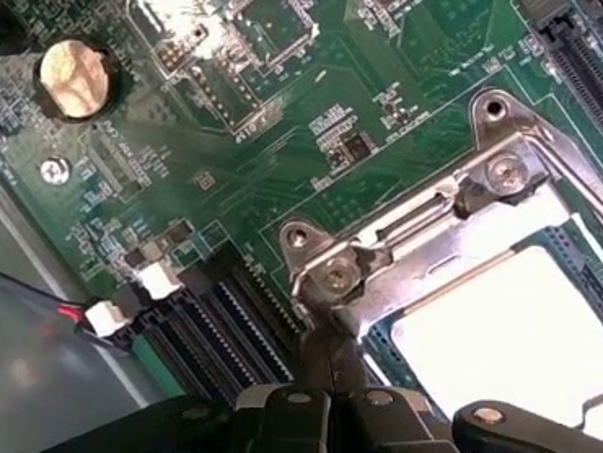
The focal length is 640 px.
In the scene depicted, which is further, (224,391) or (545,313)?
(224,391)

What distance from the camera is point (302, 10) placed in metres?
0.147

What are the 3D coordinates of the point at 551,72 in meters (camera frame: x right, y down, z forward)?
(0.054, -0.033, 0.138)

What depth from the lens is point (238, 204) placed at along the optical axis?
0.166 meters

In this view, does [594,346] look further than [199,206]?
No

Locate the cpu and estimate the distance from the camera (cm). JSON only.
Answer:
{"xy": [512, 333], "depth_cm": 15.1}

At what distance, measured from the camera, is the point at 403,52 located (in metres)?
0.145

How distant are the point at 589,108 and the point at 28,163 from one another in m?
0.144

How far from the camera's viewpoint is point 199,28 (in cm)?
15.4

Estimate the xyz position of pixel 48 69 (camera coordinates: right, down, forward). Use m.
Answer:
(-0.066, -0.041, 0.161)

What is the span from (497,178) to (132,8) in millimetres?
97

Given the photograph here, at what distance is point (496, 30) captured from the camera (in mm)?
139

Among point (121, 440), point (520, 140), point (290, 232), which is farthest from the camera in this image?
point (290, 232)

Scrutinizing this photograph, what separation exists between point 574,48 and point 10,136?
0.146 metres

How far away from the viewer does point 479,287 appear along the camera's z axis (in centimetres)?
15.0

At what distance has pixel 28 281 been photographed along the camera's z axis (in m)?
0.174

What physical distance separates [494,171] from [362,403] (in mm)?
59

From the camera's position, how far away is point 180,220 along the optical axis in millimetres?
171
